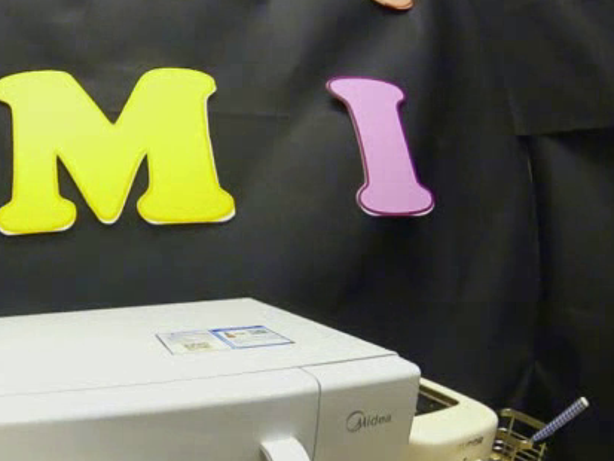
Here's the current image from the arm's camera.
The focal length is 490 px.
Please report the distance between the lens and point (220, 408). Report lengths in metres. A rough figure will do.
0.20m
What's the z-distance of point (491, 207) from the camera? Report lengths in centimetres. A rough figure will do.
95cm
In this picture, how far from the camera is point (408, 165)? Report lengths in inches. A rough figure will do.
34in
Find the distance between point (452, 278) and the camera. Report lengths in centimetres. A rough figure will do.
88cm
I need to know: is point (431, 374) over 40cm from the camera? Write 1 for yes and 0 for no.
1
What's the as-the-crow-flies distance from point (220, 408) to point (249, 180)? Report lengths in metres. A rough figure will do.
0.56m
